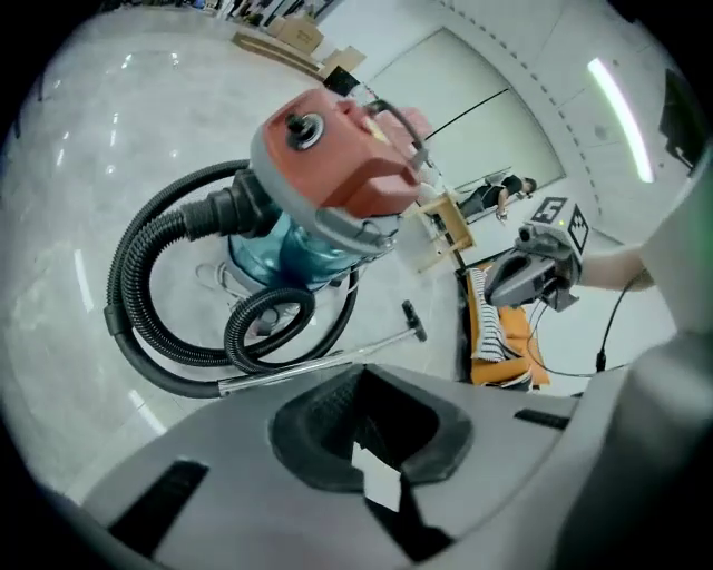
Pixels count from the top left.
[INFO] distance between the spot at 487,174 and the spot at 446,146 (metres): 0.864
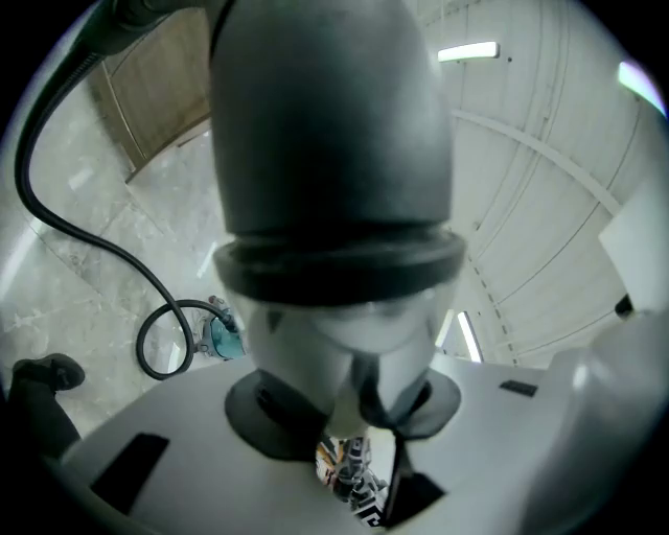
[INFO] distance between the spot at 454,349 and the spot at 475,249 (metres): 2.105
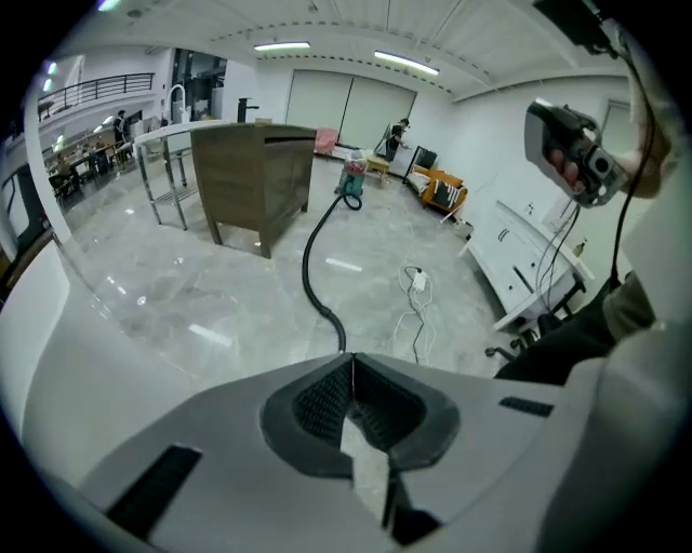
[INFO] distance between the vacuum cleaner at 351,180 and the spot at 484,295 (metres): 2.009
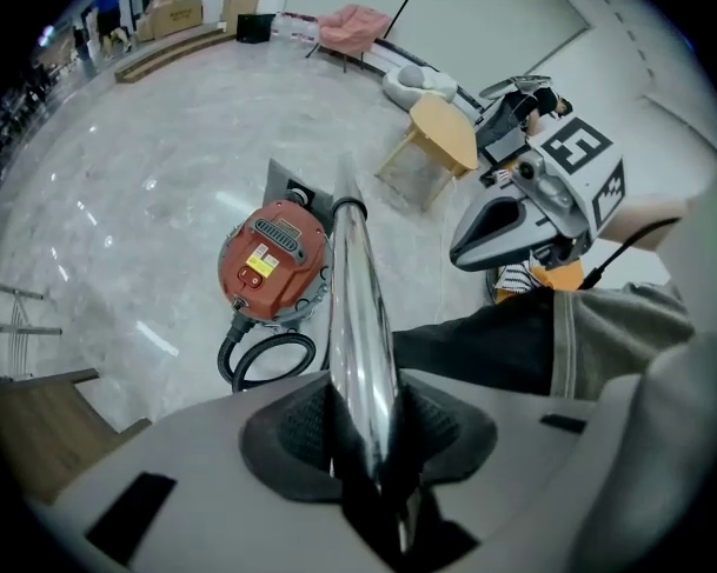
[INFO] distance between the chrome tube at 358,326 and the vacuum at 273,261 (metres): 0.345
